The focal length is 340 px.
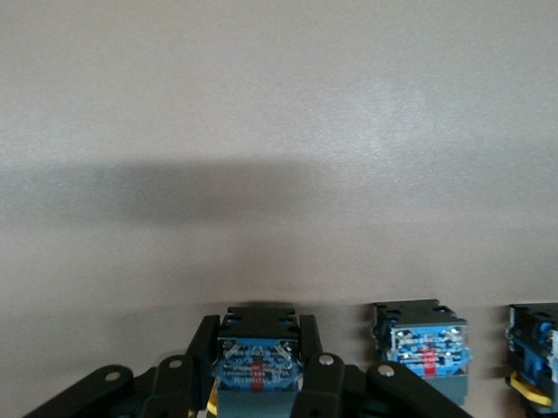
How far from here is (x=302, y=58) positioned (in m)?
0.15

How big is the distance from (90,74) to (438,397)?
18.1 cm

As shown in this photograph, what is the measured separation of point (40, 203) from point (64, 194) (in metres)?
0.01

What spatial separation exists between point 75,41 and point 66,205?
2.91 inches

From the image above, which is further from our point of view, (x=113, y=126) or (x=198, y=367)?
(x=113, y=126)

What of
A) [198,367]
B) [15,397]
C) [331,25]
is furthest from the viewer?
[15,397]

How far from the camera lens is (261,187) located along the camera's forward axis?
0.515 ft

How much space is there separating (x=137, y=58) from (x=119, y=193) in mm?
61

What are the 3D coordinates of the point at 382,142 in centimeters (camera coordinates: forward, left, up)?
(15.4, -4.6, 3.1)

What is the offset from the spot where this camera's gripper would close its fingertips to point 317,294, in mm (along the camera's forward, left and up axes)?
(0, -29, 19)

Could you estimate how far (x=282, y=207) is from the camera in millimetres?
158

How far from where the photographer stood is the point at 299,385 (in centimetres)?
14.1

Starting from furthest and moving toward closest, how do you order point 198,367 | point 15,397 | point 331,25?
1. point 15,397
2. point 331,25
3. point 198,367

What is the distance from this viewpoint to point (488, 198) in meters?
0.16

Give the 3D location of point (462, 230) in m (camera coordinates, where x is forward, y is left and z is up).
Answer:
(0.160, -0.087, -0.010)

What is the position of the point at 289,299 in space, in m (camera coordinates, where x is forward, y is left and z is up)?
(0.164, -0.004, -0.043)

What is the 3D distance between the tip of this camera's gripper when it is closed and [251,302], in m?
0.01

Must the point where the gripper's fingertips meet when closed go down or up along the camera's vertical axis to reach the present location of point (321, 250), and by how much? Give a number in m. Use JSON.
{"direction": "up", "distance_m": 0.041}

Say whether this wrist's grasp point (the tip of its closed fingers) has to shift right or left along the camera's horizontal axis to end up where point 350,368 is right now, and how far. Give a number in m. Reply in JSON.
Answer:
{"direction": "right", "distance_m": 0.035}

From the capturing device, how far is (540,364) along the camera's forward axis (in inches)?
5.84

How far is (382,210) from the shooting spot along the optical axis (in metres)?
0.16

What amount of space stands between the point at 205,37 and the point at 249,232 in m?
0.09

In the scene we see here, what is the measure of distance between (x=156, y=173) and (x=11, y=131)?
6.8cm

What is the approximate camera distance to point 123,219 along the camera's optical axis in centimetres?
15.8

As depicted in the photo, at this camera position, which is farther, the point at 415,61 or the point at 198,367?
the point at 415,61

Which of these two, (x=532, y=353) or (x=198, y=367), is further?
(x=532, y=353)

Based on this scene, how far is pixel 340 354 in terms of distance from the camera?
0.17 m
